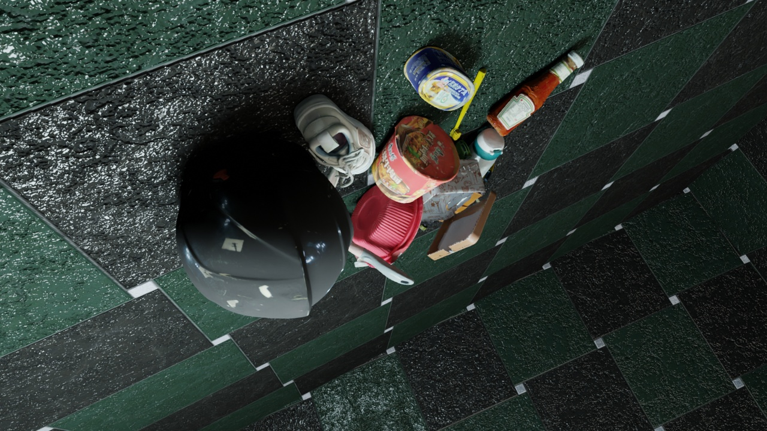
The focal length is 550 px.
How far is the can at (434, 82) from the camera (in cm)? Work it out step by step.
Edges: (417, 50), (460, 107)
True span across the view ≈ 11.4 cm
Apparent span = √((460 - 417)² + (107 - 50)²) = 71 px
Depth = focal length × true span / apparent span = 550 × 11.4 / 71 = 88.3 cm
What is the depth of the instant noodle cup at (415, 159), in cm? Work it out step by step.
Edges: (438, 125), (393, 200)
True span across the view ≈ 15.9 cm
Apparent span = √((438 - 393)² + (200 - 125)²) = 87 px
Depth = focal length × true span / apparent span = 550 × 15.9 / 87 = 100.5 cm
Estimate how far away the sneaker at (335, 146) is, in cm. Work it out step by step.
Edges: (308, 96), (362, 173)
True span across the view ≈ 14.9 cm
Apparent span = √((362 - 308)² + (173 - 96)²) = 94 px
Depth = focal length × true span / apparent span = 550 × 14.9 / 94 = 87.2 cm
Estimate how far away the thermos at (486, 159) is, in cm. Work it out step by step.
Edges: (492, 127), (457, 213)
True span across the view ≈ 20.6 cm
Apparent span = √((492 - 457)² + (213 - 127)²) = 93 px
Depth = focal length × true span / apparent span = 550 × 20.6 / 93 = 121.8 cm
